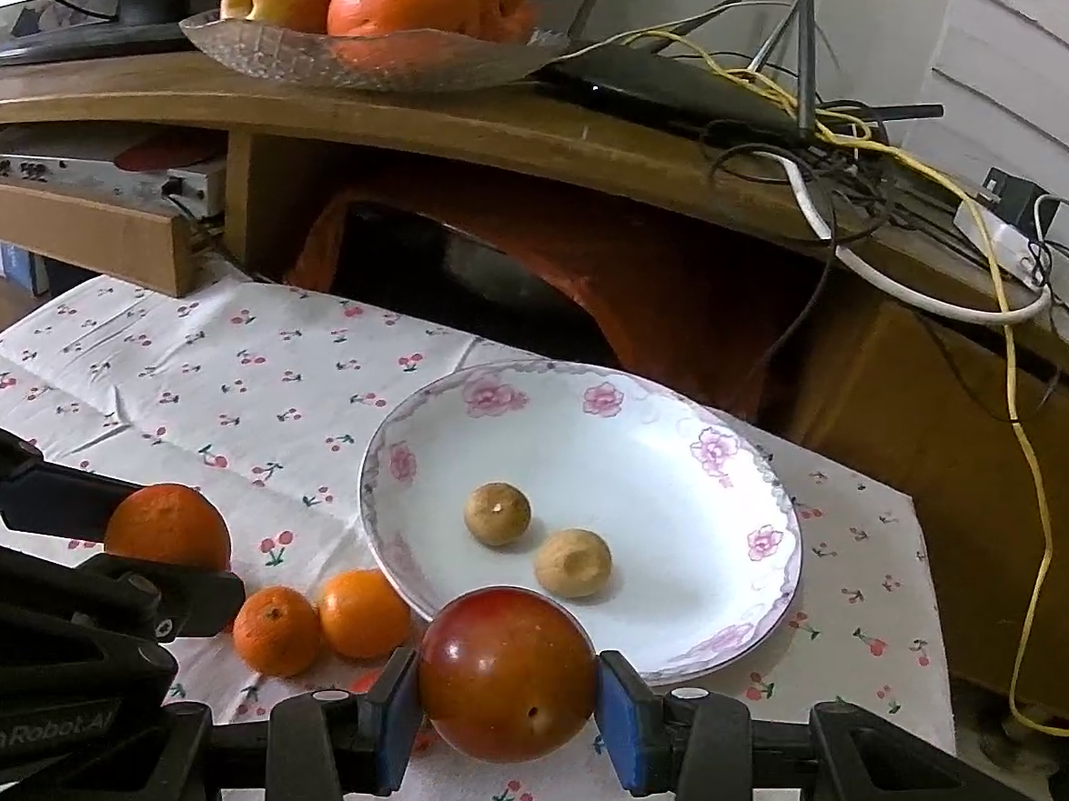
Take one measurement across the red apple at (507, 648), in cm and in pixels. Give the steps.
Real span ≈ 3.7 cm
Edges: (507, 587), (507, 763)
Span in pixels = 763 - 587 = 176 px
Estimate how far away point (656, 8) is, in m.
0.546
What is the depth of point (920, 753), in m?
0.071
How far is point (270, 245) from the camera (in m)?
0.432
